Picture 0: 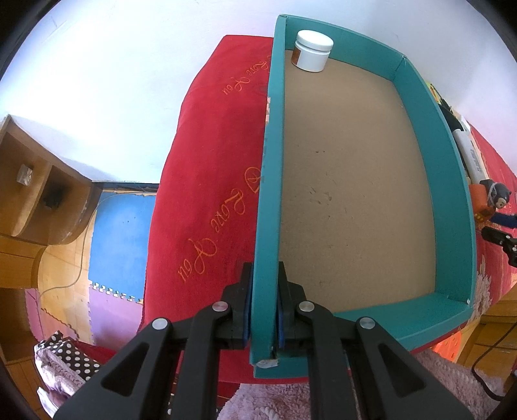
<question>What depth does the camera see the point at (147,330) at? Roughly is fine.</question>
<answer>Around 3 inches</answer>
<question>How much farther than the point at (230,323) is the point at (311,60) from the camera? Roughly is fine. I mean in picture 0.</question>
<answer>Around 4 inches</answer>
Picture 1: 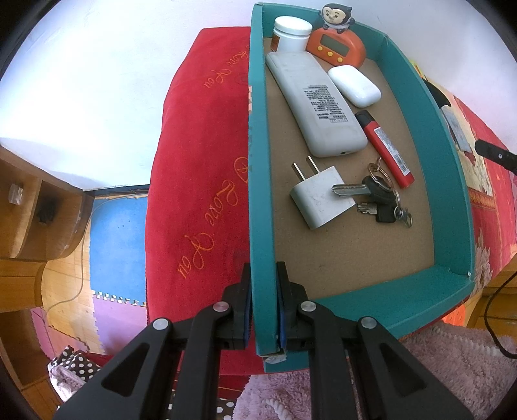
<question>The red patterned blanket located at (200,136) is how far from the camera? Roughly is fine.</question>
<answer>Around 7 inches</answer>
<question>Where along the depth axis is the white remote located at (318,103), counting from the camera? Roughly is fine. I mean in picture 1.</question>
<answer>Around 6 inches</answer>
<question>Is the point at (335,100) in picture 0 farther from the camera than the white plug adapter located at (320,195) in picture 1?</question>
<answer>Yes</answer>
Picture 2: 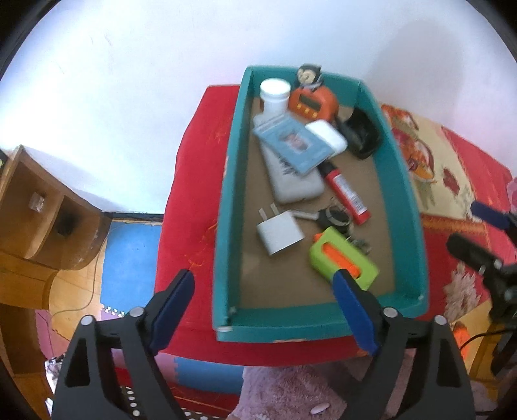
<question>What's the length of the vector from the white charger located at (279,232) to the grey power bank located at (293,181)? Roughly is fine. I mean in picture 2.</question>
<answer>Around 2 inches</answer>
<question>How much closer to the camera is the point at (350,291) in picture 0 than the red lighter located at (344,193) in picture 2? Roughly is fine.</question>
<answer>2 inches</answer>
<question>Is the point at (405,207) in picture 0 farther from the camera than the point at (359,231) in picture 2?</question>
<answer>No</answer>
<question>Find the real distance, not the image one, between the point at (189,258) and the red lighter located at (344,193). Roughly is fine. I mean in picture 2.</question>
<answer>Around 8 inches</answer>
